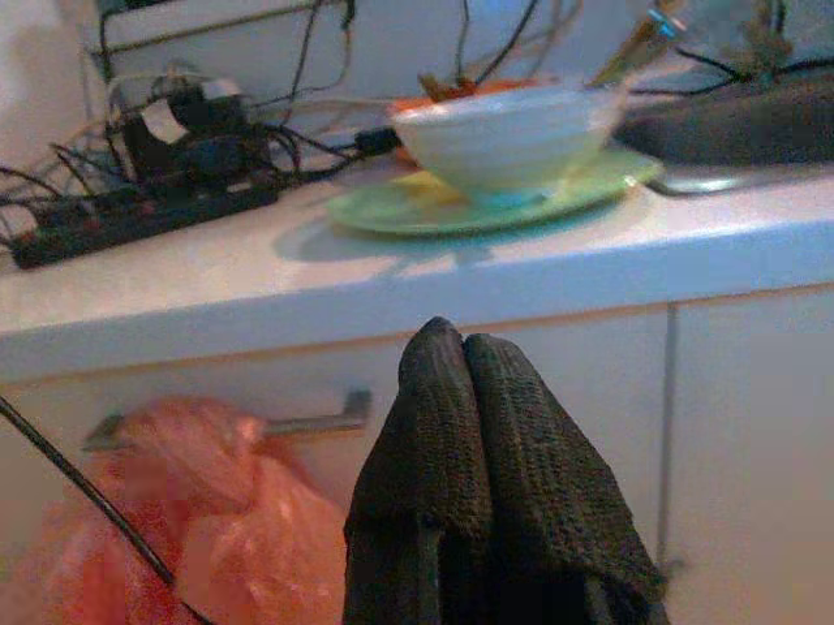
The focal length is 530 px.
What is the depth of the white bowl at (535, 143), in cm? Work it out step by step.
Real size ≈ 11.8 cm
Endpoints: (419, 163), (610, 131)
Size in the image = √((610 - 419)² + (163 - 131)²) = 194 px
Distance = focal length × real size / size in the image = 530 × 11.8 / 194 = 32.2 cm
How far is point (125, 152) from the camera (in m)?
0.699
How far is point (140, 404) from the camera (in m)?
0.351
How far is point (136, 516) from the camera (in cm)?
33.9
